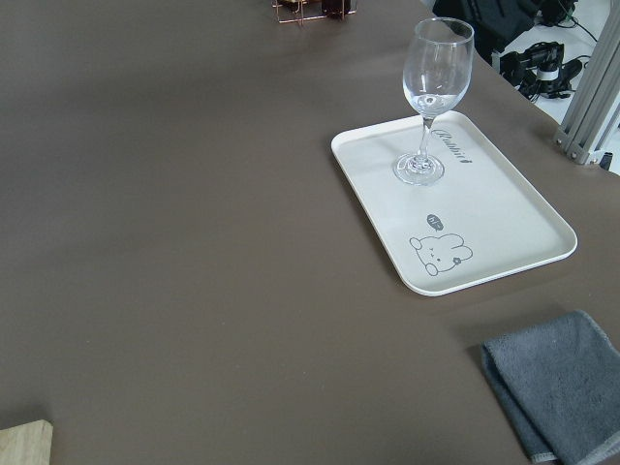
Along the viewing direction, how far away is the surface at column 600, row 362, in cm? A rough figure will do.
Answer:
43 cm
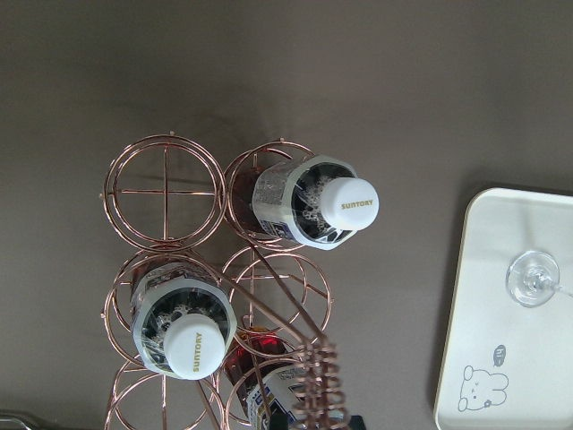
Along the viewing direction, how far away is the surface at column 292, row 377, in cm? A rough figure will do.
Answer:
34 cm
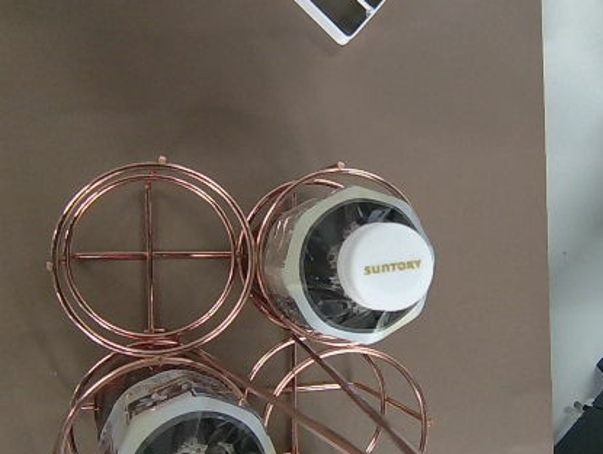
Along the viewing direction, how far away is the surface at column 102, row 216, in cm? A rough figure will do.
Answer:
41 cm
